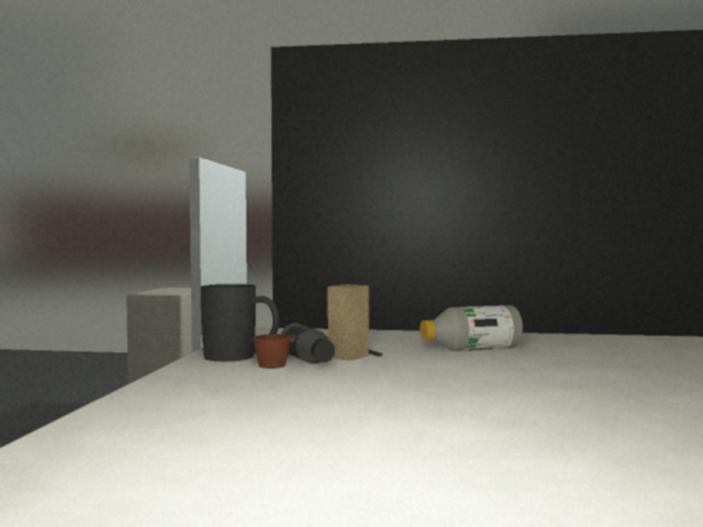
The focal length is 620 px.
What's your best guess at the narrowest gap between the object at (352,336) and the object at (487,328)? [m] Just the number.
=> 0.09
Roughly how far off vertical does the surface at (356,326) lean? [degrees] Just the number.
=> 0
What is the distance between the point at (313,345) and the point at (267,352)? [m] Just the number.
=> 0.06
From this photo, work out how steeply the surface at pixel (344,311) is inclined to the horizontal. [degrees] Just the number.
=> 90
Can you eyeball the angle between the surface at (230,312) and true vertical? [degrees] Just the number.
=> 1
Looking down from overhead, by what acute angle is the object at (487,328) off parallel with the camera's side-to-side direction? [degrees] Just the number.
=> 15
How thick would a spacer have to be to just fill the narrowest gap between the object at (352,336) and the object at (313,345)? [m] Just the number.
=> 0.01
